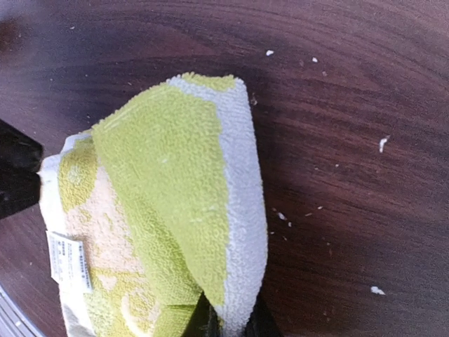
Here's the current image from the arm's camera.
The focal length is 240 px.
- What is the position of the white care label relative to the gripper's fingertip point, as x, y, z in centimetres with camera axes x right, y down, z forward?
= [-9.1, -0.3, 1.3]
